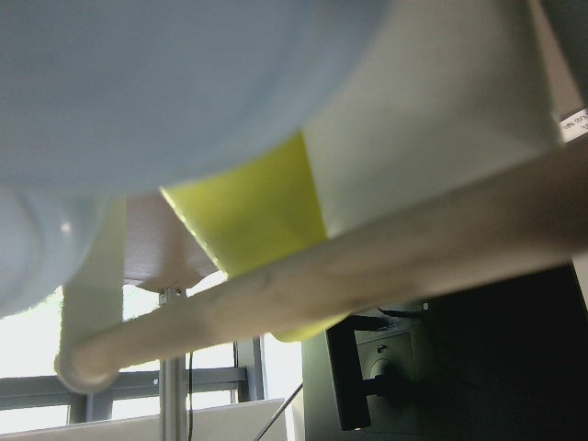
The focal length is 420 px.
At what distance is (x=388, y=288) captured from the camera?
60 mm

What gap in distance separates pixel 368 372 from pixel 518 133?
57.0cm

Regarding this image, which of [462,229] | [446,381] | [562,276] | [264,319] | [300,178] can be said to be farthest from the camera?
[446,381]

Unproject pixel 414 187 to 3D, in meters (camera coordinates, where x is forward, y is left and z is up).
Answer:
(0.091, -0.026, 0.007)

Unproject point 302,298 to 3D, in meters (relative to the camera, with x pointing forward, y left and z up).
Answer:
(0.069, -0.001, -0.013)

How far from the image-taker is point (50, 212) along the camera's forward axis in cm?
6.9

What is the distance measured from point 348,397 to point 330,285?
1.669 ft

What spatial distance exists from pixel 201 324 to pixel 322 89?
5.7cm

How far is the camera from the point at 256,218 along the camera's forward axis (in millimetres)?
120

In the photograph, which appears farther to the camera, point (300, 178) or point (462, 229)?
point (300, 178)

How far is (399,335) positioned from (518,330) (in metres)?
0.169

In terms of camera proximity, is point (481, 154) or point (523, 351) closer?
point (481, 154)

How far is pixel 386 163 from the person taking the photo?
94 mm

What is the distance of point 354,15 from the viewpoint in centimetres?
8.7

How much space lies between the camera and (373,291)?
0.061 m

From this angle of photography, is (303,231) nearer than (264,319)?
No

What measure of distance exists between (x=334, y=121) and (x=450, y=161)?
1.09 inches

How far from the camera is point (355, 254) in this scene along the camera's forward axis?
0.203 feet

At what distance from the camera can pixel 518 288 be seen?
44.1 cm

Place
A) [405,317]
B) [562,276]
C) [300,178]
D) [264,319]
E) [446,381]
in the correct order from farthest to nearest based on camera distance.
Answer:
[405,317] > [446,381] > [562,276] > [300,178] > [264,319]

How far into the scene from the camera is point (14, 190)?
0.198 feet

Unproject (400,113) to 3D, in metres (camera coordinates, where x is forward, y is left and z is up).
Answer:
(0.092, -0.023, 0.023)
